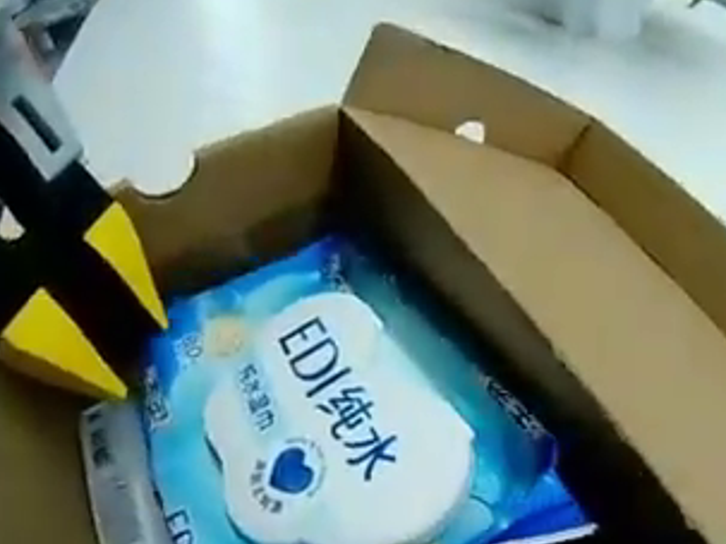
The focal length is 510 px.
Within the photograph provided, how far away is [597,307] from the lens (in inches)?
5.64

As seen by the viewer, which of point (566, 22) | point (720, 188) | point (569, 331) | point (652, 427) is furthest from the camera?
point (566, 22)

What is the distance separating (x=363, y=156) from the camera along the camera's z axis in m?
0.190

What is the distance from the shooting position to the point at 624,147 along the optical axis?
247mm

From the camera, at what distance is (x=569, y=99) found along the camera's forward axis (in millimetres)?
387

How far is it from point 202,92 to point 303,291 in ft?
1.100

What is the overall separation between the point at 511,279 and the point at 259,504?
0.094 metres

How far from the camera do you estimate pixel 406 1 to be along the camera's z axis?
60.9 centimetres

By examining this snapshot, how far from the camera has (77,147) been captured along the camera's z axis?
0.155 m

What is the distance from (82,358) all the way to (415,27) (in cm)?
50.8

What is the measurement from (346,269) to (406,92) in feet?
0.270

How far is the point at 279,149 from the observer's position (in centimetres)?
19.7

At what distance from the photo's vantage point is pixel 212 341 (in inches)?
7.39

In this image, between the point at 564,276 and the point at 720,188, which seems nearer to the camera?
the point at 564,276

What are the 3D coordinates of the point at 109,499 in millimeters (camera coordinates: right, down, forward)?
(-95, 76, 151)

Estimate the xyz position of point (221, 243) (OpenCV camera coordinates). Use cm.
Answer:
(-6.2, -1.3, 21.4)

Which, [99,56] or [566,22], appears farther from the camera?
[99,56]

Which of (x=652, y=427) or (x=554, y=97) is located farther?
(x=554, y=97)

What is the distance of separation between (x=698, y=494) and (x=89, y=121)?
549 millimetres

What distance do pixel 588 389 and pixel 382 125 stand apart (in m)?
0.135

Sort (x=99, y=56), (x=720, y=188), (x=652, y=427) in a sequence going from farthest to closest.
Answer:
1. (x=99, y=56)
2. (x=720, y=188)
3. (x=652, y=427)

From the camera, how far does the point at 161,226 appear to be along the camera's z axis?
195 millimetres

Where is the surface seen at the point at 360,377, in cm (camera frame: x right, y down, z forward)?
(-0.1, 3.1, 14.9)
